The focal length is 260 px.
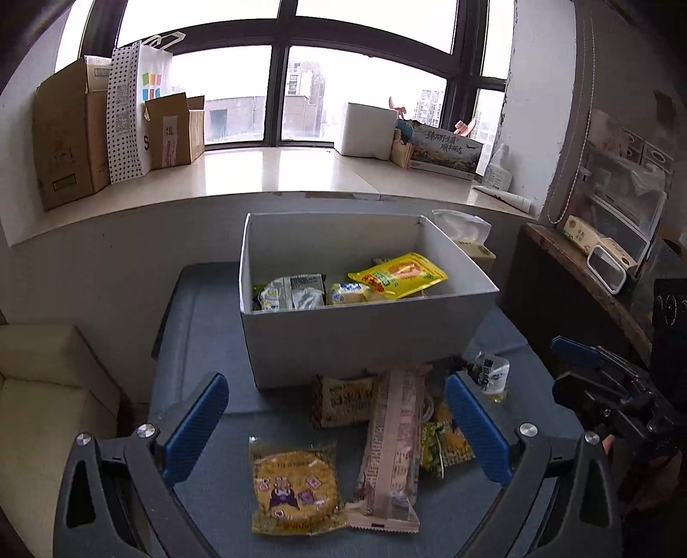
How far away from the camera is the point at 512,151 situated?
636 mm

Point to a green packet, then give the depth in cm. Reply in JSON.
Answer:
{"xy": [442, 442], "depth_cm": 23.2}

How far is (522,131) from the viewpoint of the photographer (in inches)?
22.46

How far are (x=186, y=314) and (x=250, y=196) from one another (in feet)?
0.710

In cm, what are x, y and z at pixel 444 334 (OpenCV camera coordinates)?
(12.8, 4.5, 30.0)

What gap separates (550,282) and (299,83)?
1.242 m

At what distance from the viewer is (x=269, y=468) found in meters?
0.195

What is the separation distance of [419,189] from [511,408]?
0.481m

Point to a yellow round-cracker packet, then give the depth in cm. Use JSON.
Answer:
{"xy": [294, 489], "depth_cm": 18.3}

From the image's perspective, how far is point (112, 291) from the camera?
412mm

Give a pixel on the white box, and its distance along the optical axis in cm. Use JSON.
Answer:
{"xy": [365, 339], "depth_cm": 26.1}

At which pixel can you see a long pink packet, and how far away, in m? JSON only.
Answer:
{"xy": [393, 442], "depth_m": 0.208}

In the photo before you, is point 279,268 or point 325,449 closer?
point 325,449

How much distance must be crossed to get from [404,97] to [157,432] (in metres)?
1.174

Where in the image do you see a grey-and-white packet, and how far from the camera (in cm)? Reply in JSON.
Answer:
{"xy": [294, 292], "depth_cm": 31.8}

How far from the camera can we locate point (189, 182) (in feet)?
1.438

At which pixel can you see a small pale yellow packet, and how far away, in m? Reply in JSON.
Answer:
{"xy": [348, 294], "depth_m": 0.323}

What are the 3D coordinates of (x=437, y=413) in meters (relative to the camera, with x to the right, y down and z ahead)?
(0.111, 0.131, 0.262)

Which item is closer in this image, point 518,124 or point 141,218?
point 141,218

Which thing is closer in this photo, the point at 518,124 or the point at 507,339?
the point at 507,339

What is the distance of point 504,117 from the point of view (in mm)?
621

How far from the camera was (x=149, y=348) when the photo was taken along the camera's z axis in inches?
21.19

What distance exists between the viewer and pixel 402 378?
0.809 ft
